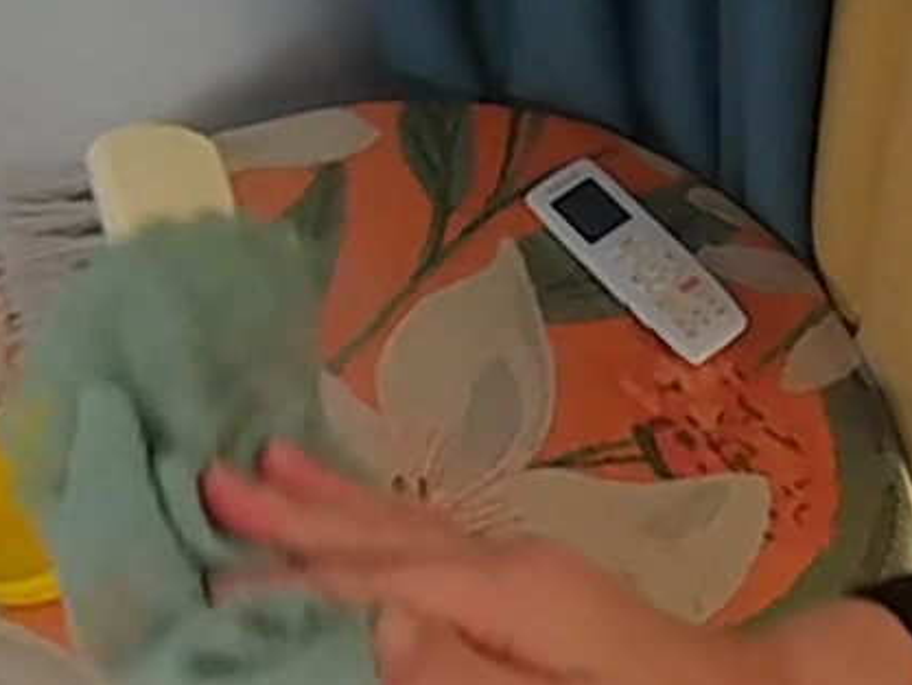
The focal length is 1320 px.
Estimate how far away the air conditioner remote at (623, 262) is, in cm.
81.3
